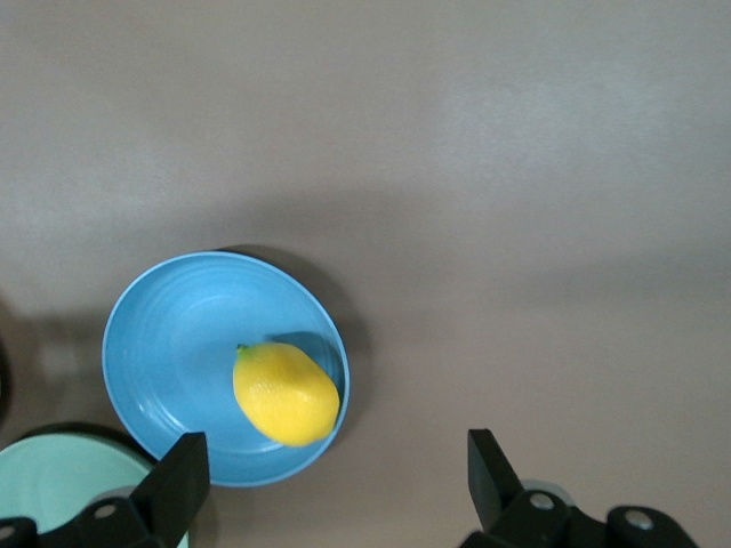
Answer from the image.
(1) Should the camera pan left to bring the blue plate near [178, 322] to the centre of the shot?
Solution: Yes
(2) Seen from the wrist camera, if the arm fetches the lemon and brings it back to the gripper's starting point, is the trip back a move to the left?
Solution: No
